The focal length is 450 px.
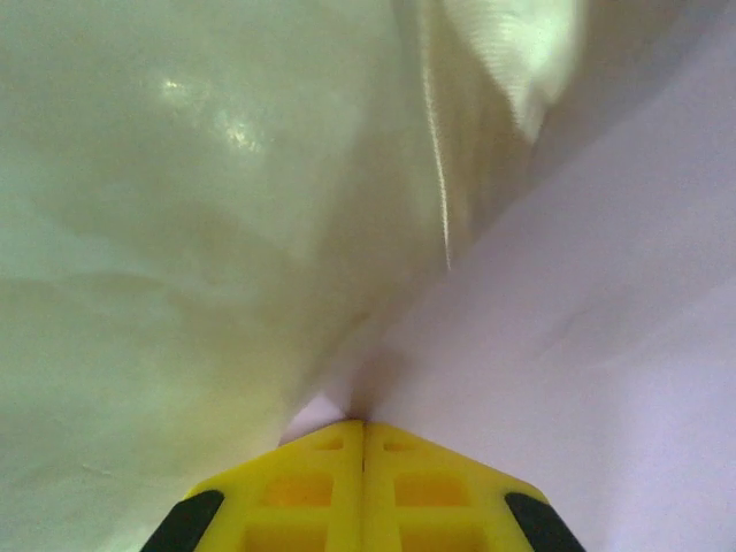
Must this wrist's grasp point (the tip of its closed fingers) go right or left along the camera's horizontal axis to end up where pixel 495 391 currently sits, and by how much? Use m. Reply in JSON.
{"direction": "right", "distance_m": 0.034}

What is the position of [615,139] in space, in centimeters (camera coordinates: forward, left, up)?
(9.9, -5.7, 3.1)

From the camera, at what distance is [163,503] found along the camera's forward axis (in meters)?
0.09

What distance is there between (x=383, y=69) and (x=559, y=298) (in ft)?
0.24

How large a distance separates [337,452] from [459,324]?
0.04 metres

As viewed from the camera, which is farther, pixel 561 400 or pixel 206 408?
pixel 561 400

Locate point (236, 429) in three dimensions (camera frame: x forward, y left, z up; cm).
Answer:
(8.6, 2.4, -2.8)

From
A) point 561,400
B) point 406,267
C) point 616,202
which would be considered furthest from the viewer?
point 561,400

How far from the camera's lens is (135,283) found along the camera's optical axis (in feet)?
0.20

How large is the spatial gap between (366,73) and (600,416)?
131mm

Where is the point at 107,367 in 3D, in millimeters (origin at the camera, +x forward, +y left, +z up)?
(66, 37, -13)

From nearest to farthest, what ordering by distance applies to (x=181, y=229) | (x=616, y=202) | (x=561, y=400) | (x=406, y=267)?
(x=181, y=229)
(x=406, y=267)
(x=616, y=202)
(x=561, y=400)

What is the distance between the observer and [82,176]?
52mm

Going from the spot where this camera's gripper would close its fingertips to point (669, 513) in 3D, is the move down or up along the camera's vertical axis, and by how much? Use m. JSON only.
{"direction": "down", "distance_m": 0.059}

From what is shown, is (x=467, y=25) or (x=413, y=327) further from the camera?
(x=413, y=327)

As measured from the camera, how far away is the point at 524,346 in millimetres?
114

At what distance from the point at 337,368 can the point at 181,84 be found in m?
0.06

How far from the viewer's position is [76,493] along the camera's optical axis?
0.244 feet

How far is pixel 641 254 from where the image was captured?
11.6cm

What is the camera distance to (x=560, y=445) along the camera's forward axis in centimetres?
14.0

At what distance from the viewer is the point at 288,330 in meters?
0.08

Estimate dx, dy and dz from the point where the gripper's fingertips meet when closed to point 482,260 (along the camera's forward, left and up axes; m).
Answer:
(0.003, -0.025, 0.038)

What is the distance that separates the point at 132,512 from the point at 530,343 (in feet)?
0.31

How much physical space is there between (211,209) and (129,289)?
1.6cm

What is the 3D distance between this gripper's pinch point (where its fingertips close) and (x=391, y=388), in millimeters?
15

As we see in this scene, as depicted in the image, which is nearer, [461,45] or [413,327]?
[461,45]

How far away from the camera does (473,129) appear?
0.08 metres
